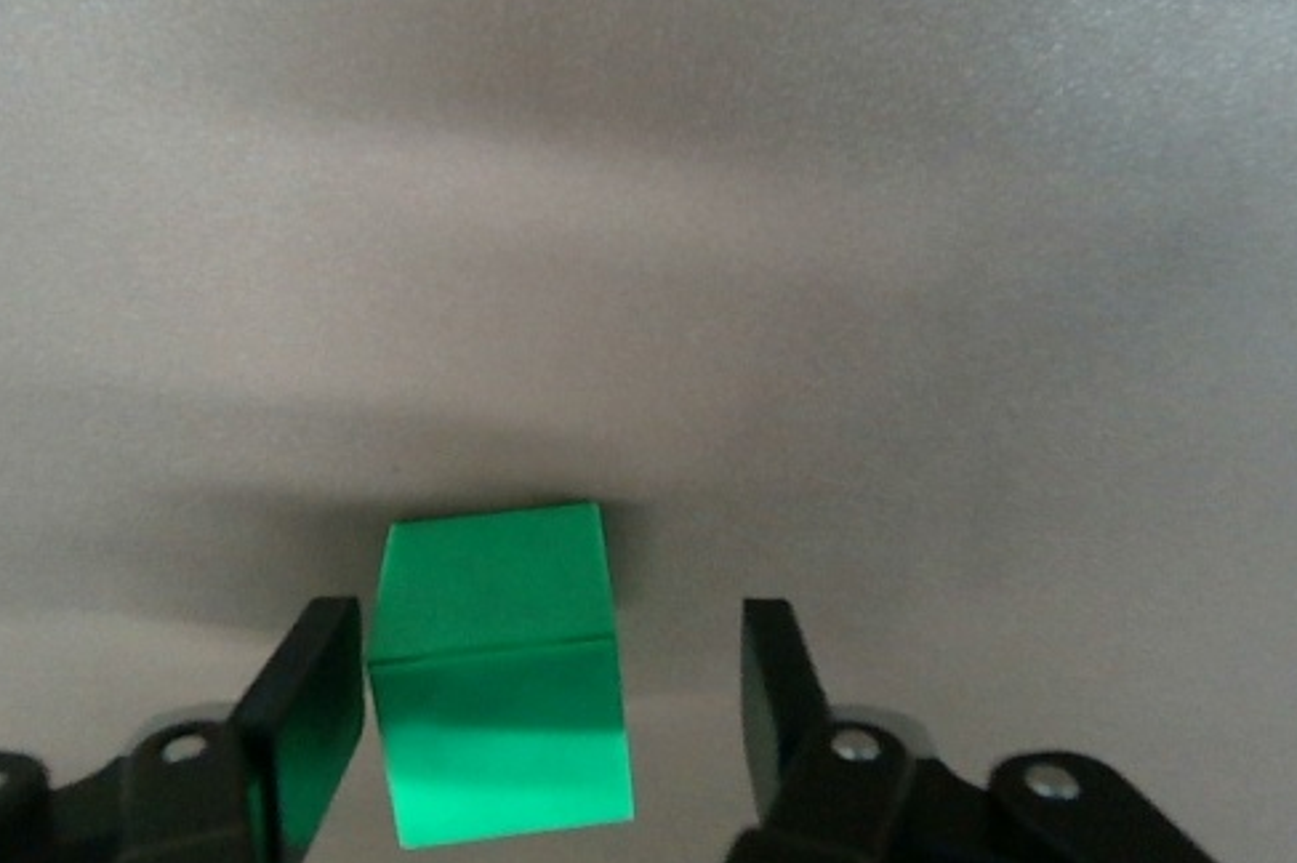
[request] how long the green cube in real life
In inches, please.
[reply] 1.8
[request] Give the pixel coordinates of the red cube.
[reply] not visible
